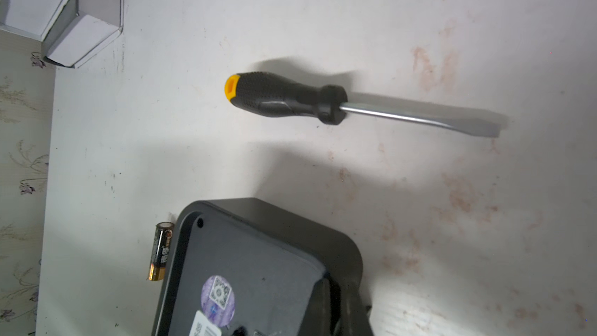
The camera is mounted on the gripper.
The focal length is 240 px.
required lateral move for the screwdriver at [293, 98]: left
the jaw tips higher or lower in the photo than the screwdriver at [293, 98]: lower
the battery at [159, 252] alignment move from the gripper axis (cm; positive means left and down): (+15.2, +7.2)
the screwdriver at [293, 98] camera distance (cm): 12.7
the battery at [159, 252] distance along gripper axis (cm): 8.7
